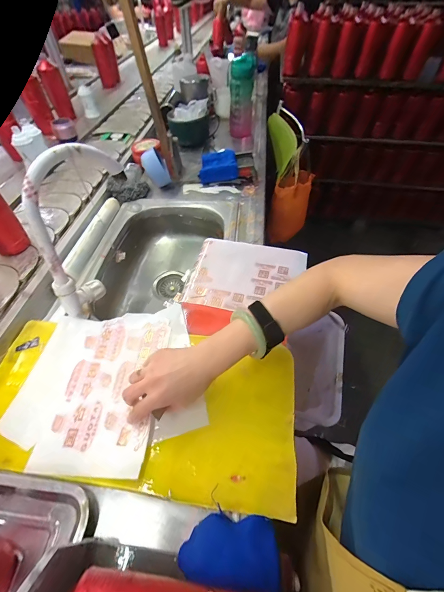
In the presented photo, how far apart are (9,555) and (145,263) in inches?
23.22

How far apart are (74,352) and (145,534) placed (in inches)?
13.53

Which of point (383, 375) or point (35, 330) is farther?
point (383, 375)

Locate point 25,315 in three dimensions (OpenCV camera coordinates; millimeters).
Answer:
(-388, 38, 527)

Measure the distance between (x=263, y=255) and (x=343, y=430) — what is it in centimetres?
88.7

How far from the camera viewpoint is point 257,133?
1101 millimetres

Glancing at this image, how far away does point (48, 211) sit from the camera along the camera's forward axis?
2.459 feet

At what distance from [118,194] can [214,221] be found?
0.29 m

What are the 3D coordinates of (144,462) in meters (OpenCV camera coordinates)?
(-0.107, 0.231, 0.369)

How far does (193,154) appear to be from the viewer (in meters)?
1.01

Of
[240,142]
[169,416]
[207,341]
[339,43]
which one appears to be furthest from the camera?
[339,43]

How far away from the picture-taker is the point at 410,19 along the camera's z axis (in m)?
1.25

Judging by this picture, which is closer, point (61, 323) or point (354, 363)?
point (61, 323)

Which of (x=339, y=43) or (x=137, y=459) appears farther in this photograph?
(x=339, y=43)

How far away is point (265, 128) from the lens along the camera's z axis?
1165 millimetres

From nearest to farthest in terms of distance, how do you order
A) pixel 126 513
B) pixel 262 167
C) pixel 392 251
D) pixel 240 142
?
pixel 126 513, pixel 262 167, pixel 240 142, pixel 392 251

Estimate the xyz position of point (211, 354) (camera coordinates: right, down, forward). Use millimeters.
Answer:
(-14, 79, 360)

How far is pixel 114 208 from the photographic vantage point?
750mm

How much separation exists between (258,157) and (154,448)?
955 mm

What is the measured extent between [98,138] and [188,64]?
0.55 metres

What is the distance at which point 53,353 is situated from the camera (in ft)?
1.61

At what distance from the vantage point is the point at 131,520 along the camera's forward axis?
1.556 ft

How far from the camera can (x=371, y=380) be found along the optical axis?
1.16 meters
